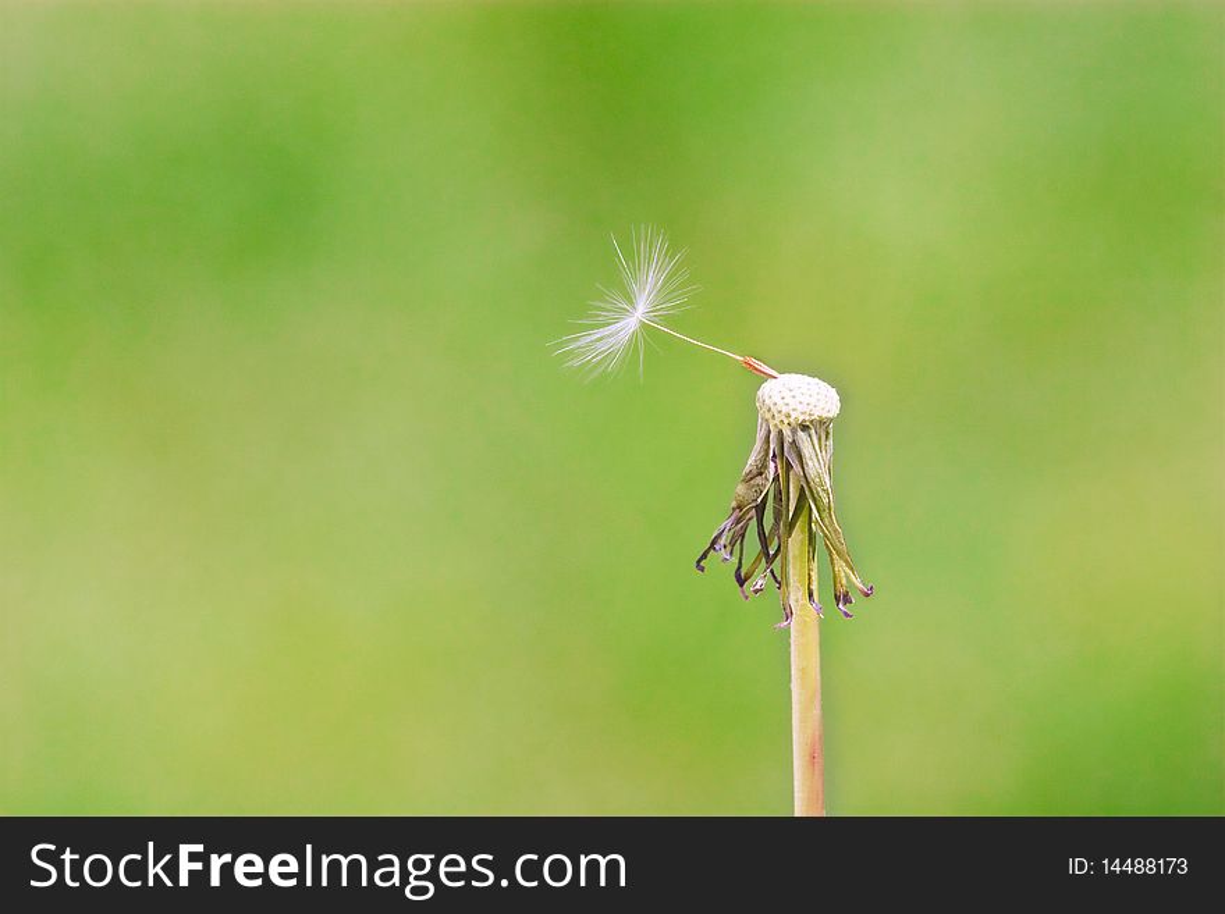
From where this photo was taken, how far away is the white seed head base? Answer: About 6.3 inches from the camera.
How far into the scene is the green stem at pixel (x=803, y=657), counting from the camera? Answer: I'd estimate 6.2 inches.
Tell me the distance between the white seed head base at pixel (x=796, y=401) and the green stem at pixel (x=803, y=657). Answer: My estimate is 0.9 inches.
